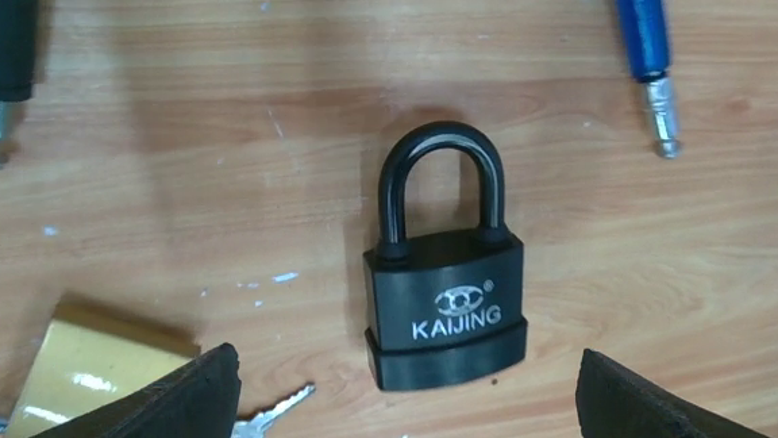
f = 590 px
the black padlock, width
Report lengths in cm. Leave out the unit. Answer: 5.2
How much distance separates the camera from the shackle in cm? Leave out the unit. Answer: 17.4
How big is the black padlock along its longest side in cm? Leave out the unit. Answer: 8.6
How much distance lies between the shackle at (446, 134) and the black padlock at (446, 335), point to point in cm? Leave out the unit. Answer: 6.5
